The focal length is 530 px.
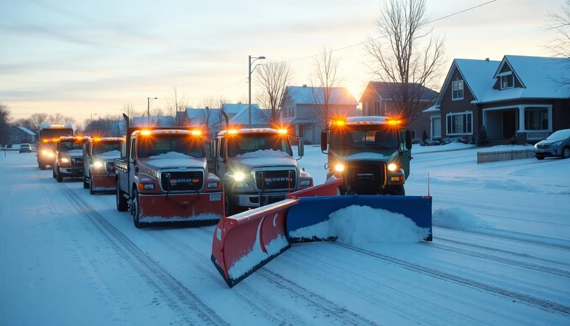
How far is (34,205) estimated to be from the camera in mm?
16656

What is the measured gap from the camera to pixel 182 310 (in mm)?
6145

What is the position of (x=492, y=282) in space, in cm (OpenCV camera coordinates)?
(273, 158, 701)

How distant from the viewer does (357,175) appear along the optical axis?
43.8ft

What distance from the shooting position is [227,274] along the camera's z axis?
22.9 feet

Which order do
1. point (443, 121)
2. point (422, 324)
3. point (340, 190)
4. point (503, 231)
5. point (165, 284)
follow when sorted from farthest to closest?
point (443, 121) → point (340, 190) → point (503, 231) → point (165, 284) → point (422, 324)

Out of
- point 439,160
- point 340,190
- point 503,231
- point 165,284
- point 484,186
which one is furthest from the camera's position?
point 439,160

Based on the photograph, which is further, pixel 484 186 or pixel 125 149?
pixel 484 186

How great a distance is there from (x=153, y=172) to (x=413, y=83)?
2357 cm

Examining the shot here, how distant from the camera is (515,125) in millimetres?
42938

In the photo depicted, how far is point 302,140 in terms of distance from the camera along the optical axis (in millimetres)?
14422

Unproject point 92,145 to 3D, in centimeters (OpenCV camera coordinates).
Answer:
(-809, -74, 2236)

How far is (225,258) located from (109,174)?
14525 mm

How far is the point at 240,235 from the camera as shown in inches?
298

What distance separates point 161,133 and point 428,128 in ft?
167

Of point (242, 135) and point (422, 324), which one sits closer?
point (422, 324)

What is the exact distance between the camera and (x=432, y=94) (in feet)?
183

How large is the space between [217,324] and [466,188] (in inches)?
618

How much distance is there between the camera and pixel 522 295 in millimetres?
6414

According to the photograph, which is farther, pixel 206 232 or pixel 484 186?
pixel 484 186

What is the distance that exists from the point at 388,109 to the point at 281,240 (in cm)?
4817

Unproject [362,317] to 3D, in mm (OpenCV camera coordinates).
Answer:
(849, 1685, 5789)

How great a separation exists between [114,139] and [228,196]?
1173cm
